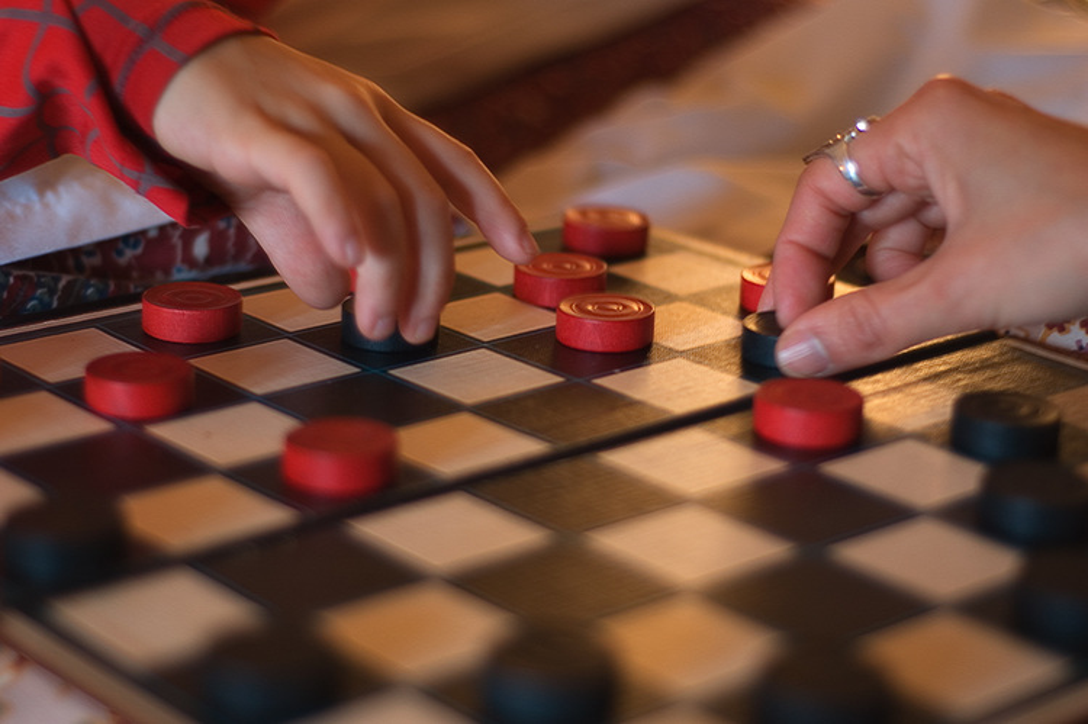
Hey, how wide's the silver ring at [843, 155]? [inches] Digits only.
0.8
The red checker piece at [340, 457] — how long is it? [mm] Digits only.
30
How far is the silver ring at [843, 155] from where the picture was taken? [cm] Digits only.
61.8
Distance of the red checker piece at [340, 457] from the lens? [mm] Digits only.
497
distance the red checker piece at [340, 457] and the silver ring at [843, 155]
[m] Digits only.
0.211
